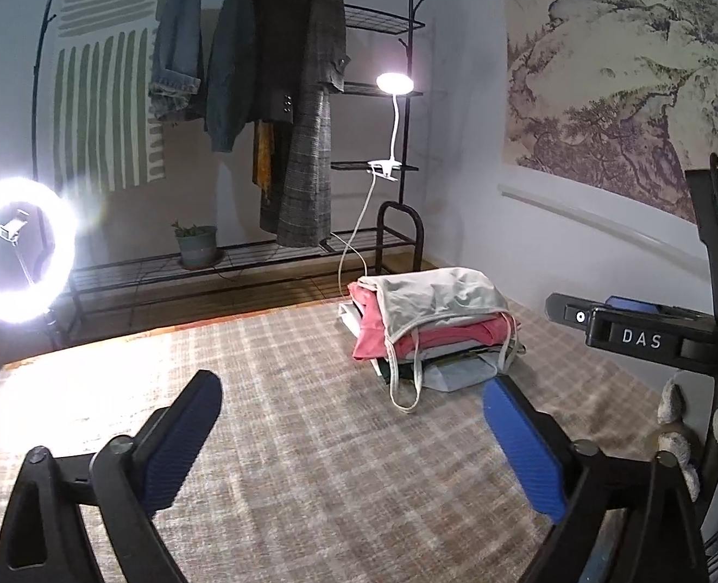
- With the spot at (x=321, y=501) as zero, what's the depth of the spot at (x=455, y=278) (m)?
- Roughly 0.299 m farther from the camera.
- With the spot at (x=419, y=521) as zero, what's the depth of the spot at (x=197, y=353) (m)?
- Roughly 0.232 m farther from the camera.
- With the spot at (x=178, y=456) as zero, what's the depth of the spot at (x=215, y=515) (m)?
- Roughly 0.191 m farther from the camera.
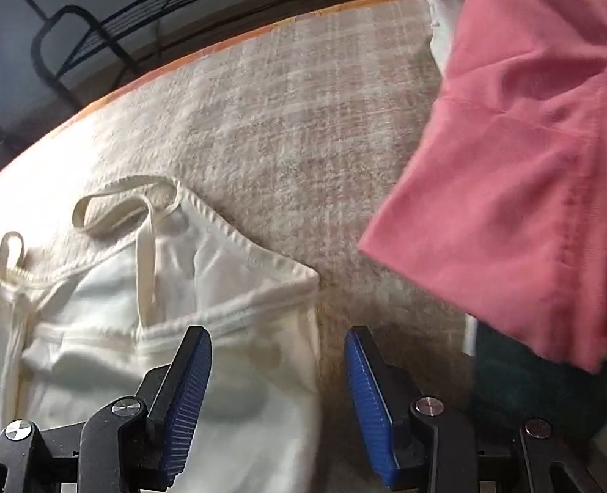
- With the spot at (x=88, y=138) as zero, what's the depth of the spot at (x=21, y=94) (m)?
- Roughly 1.074 m farther from the camera.
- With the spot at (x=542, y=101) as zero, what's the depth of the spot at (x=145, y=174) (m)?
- Roughly 0.157 m farther from the camera.
